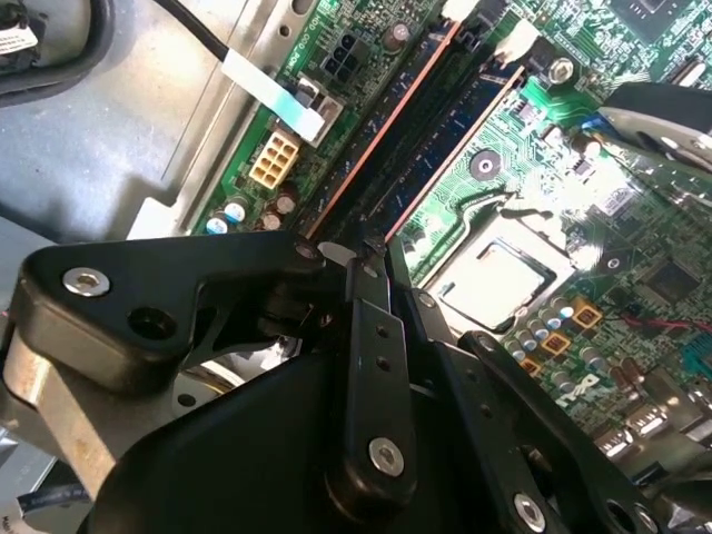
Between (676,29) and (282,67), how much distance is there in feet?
0.433

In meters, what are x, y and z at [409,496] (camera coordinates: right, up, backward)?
(0.007, -0.031, -0.059)

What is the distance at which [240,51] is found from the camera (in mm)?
159

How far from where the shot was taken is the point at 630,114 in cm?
11.9

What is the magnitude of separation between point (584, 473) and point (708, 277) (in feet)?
0.531

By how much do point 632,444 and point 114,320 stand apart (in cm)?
26.8

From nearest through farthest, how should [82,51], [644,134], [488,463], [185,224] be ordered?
[488,463]
[644,134]
[82,51]
[185,224]

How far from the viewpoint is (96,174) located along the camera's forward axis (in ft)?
0.597

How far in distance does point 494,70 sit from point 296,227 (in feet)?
0.276

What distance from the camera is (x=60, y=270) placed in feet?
0.226

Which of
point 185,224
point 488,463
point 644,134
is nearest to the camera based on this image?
point 488,463

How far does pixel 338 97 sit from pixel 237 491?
0.129 metres

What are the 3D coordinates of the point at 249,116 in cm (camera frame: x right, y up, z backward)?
(-3.9, 5.6, -16.5)

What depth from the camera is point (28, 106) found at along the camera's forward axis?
16.9cm

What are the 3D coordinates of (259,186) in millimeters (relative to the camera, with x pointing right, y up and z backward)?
(-35, 30, -164)

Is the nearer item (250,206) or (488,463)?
(488,463)

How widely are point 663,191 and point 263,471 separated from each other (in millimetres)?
158

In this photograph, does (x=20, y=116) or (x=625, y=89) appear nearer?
(x=625, y=89)

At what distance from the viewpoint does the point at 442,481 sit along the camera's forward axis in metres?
0.071

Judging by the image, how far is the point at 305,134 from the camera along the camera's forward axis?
0.450 ft

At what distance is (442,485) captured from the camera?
7.0 cm

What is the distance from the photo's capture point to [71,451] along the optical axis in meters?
0.063

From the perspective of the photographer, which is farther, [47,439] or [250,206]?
[250,206]
